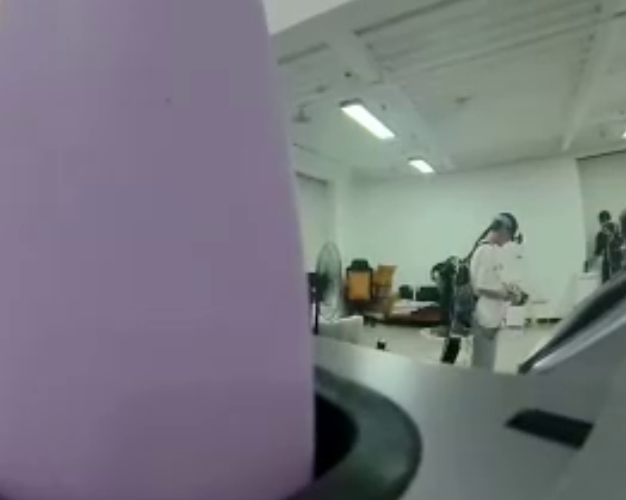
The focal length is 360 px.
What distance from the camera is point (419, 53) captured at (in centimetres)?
296.9

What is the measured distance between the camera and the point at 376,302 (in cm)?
706.1

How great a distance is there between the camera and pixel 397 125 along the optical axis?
4.687 metres

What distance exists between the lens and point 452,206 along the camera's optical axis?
21.538ft

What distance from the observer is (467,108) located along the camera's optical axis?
166.63 inches

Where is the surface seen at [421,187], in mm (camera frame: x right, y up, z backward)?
(1927, 1013, -6766)

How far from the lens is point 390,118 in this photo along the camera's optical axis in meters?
4.436

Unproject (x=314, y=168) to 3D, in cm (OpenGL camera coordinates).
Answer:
(6.2, 136.3, -636.2)

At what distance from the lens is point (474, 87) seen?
12.088ft

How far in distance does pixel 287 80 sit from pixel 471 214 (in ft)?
14.294

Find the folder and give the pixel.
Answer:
(134,230)

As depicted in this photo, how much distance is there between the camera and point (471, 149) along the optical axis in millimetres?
5826

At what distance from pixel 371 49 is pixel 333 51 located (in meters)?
0.317
